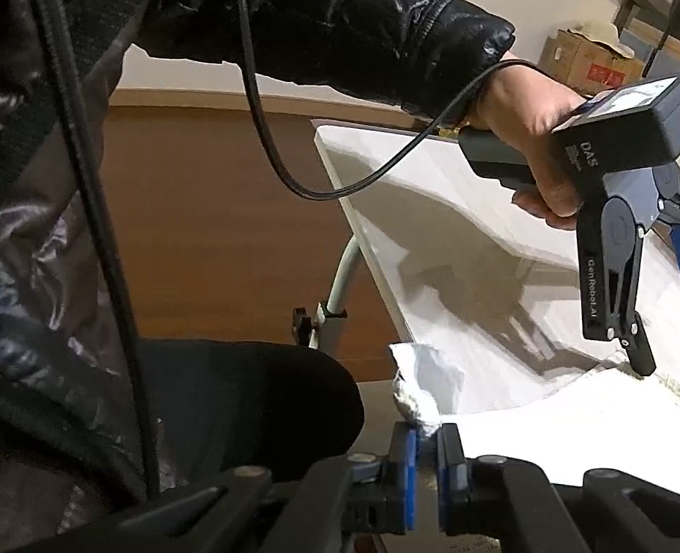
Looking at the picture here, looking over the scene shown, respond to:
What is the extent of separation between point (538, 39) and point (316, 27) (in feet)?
7.50

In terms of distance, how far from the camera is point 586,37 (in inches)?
77.44

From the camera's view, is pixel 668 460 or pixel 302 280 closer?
pixel 668 460

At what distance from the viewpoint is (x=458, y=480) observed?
0.09 meters

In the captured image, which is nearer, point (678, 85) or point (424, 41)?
point (678, 85)

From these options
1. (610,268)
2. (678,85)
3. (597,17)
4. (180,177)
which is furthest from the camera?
(597,17)

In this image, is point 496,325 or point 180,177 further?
point 180,177

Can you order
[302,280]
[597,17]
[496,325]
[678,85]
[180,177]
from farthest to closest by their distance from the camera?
[597,17]
[180,177]
[302,280]
[496,325]
[678,85]

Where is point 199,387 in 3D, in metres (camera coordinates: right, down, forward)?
(-0.112, 0.084, 0.388)

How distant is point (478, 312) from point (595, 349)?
0.282ft

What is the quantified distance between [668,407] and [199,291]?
111.2 centimetres

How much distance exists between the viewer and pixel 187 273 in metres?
1.28

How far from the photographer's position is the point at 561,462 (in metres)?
0.21

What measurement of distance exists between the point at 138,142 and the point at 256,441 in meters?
1.65

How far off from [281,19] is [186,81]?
1891 millimetres

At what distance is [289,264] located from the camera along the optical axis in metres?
1.38

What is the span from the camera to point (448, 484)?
0.309ft

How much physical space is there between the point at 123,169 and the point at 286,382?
143.4cm

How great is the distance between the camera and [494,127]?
0.32m

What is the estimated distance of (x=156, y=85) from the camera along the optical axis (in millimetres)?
1965

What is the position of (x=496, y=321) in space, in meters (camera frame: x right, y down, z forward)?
(0.096, 0.028, 0.309)

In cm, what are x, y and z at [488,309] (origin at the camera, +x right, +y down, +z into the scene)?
(9.3, 2.0, 31.7)

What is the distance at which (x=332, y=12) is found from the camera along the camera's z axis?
30.3cm
